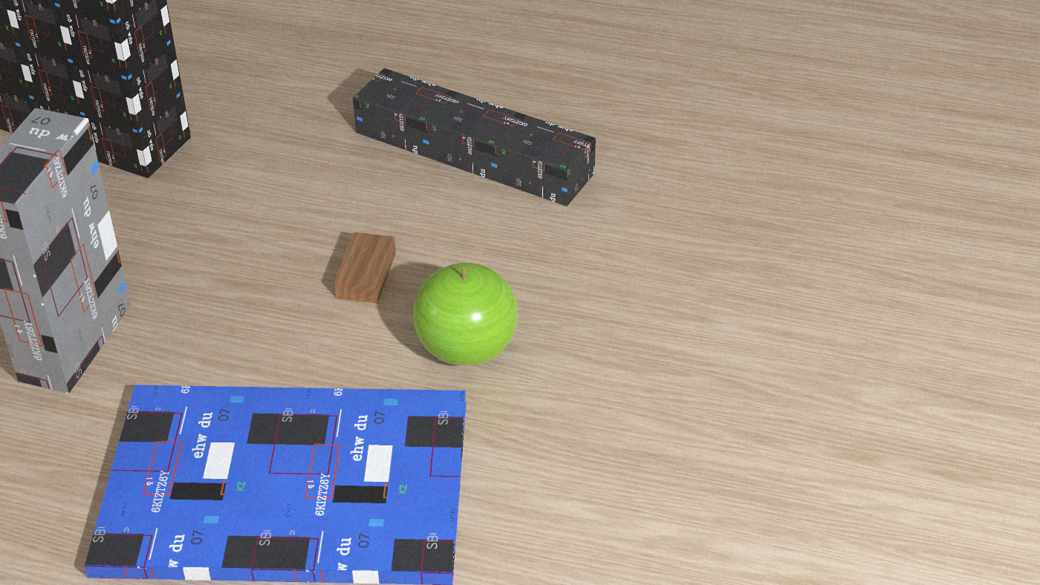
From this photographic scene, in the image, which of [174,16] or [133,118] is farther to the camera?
[174,16]

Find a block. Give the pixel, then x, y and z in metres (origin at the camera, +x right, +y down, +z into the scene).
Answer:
[365,267], at (-0.114, -0.018, 1.222)

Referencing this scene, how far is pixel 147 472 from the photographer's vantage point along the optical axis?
1.08 metres

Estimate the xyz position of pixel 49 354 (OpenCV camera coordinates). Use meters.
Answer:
(-0.320, 0.042, 1.130)

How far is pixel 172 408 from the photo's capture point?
1.13 metres

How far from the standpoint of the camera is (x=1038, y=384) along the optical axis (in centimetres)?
115.3

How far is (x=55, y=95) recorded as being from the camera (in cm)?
131.4

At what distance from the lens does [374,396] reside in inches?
44.62

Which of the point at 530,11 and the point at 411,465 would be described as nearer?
the point at 411,465

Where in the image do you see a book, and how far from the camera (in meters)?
(284, 486), 1.075 meters

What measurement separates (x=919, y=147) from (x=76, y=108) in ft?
2.22

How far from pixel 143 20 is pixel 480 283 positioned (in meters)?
0.35

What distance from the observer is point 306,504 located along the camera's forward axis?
3.491 feet

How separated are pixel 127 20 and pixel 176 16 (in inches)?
10.42

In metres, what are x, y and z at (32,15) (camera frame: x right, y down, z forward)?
(-0.371, -0.211, 1.265)

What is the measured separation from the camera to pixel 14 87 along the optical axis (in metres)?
1.33

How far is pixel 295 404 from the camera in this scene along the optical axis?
3.703 ft

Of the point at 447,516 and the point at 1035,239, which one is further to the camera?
the point at 1035,239

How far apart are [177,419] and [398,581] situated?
0.664 ft
